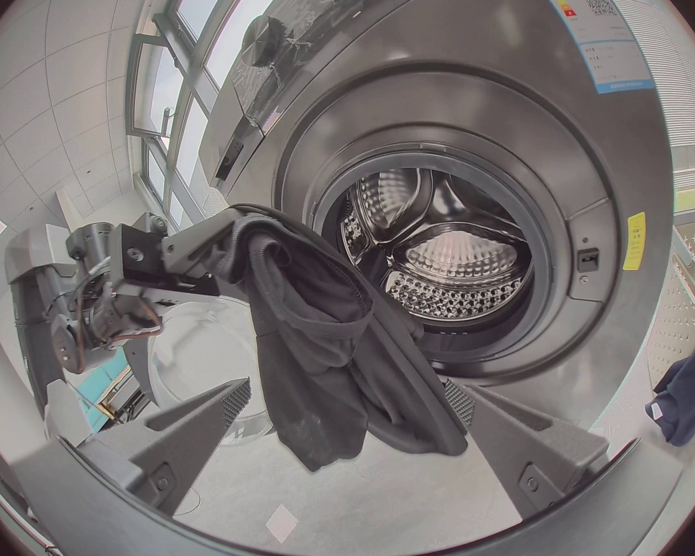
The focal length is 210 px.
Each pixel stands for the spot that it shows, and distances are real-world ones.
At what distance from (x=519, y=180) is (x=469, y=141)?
5.2 cm

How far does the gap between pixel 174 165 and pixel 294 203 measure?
109.60 inches

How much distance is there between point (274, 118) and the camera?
0.196 m

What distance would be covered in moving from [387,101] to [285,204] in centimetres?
19.7

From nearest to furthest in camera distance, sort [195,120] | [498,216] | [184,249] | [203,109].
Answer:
1. [184,249]
2. [498,216]
3. [203,109]
4. [195,120]

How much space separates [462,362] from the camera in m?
0.294

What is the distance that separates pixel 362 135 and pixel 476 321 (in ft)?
1.057

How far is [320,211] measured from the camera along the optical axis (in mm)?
262

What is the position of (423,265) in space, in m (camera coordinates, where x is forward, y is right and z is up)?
(0.568, 0.212, 0.034)

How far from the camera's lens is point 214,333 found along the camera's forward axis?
304 millimetres

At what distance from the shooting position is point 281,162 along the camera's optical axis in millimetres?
239

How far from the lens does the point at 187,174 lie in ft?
6.048

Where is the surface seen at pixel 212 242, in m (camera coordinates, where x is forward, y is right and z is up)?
(0.135, -0.097, 0.026)

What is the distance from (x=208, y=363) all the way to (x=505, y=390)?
506 millimetres

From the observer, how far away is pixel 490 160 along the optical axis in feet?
0.444

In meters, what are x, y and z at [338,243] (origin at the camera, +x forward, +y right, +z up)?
(0.357, -0.016, 0.059)

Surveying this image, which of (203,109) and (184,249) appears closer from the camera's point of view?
(184,249)

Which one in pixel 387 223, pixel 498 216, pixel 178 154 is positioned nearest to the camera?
pixel 498 216

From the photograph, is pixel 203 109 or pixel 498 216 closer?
pixel 498 216

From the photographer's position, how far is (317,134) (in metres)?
0.198

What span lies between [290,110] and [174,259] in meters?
0.186

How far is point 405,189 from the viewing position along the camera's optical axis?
0.467 meters

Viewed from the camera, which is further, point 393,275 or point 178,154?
point 178,154
